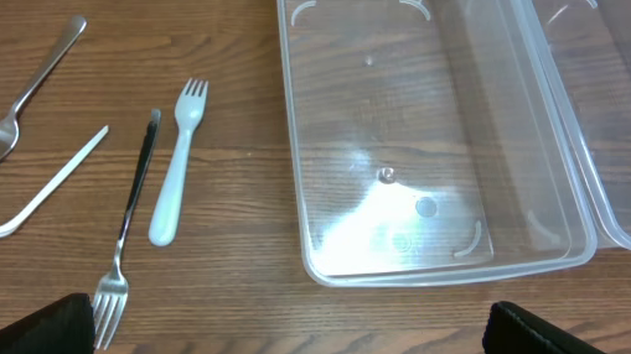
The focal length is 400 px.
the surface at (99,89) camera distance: 0.362 metres
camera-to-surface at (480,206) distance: 0.363 metres
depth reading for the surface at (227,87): 0.376 metres
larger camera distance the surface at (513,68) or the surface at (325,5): the surface at (325,5)
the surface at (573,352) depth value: 0.072 metres
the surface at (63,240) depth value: 0.315 metres
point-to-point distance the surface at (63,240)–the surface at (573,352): 0.349 metres
